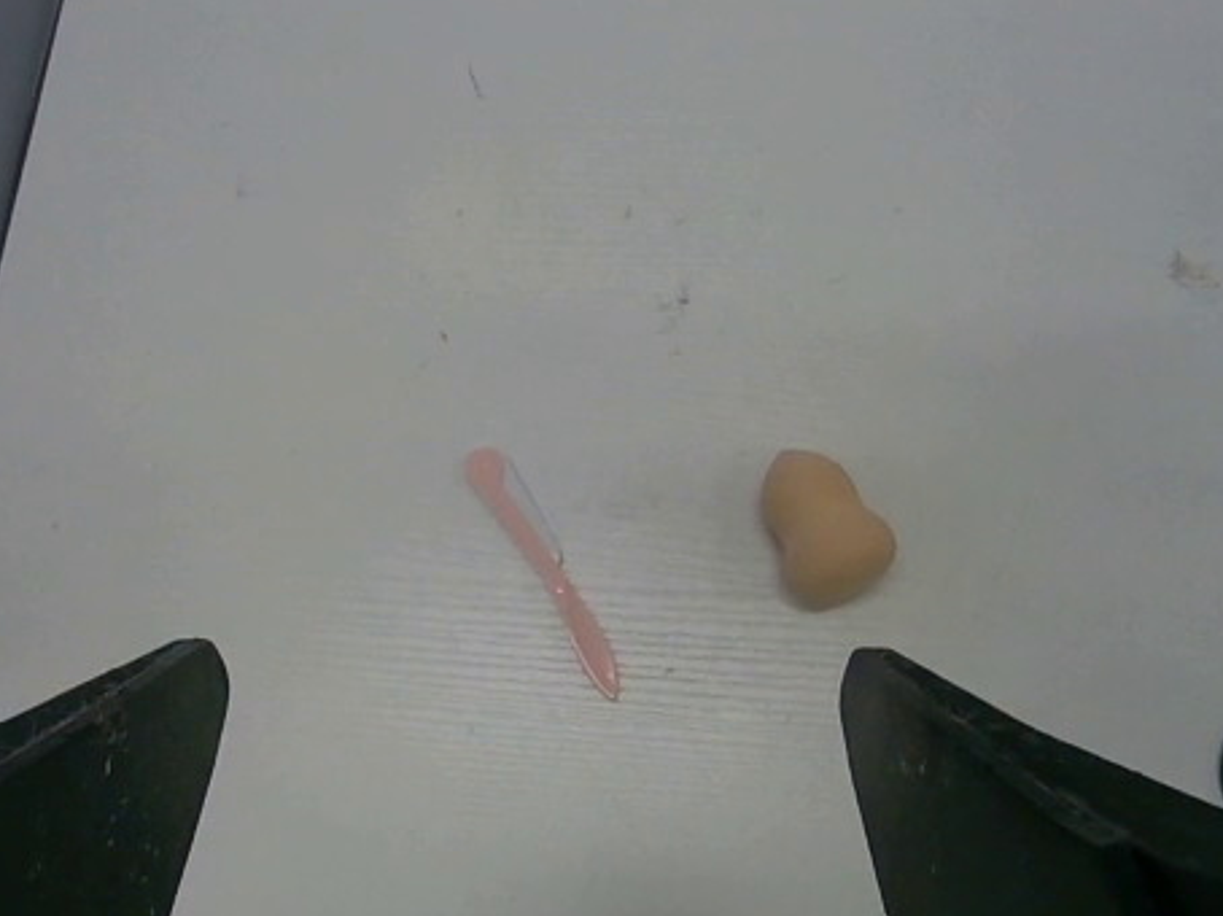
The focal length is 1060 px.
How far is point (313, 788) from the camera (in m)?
0.38
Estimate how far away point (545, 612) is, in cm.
38.5
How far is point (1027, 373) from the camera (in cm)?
39.1
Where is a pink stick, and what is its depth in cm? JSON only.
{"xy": [540, 569], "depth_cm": 38.8}
